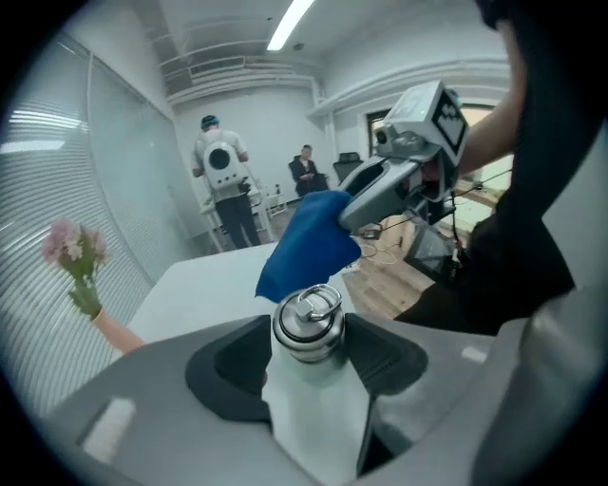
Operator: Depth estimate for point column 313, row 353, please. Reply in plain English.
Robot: About 0.08 m.
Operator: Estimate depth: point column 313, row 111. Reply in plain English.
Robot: Around 2.10 m.
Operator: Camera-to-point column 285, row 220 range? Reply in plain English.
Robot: Around 2.58 m.
